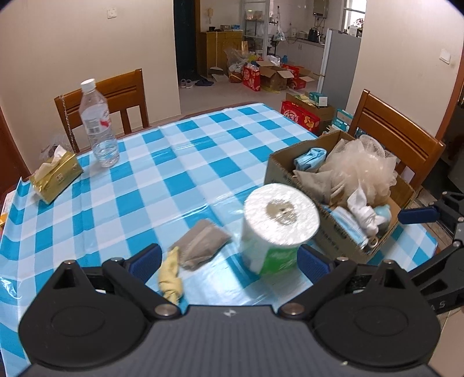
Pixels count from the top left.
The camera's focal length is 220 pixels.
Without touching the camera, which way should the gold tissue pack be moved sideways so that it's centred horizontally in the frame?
right

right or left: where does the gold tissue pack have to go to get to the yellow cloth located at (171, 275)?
right

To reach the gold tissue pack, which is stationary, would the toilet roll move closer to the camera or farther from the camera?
farther

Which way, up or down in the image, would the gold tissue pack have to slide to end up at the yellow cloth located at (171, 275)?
down

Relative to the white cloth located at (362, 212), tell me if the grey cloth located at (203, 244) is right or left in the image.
left

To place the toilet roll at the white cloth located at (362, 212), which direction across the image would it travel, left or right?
right

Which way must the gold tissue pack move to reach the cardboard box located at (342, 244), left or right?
right

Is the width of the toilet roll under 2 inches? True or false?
false

